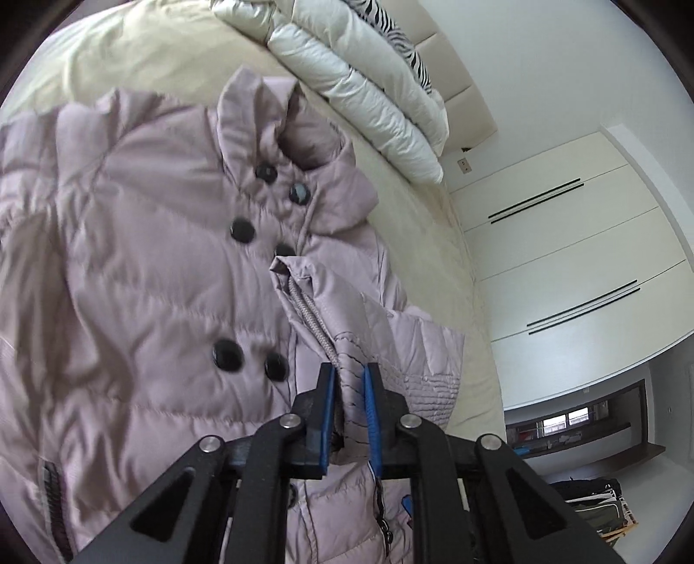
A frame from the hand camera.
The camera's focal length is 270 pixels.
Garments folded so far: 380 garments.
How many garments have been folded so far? A total of 380 garments have been folded so far.
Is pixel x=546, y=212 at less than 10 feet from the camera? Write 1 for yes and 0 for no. 1
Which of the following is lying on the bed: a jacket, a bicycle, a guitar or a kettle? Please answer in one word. Jacket
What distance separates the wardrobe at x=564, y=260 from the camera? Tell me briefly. Approximately 4.7 feet.
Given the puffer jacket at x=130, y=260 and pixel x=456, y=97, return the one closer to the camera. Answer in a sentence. That's the puffer jacket at x=130, y=260.
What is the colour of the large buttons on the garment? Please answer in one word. Black
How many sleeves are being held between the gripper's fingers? One sleeve is being held between the gripper's fingers.
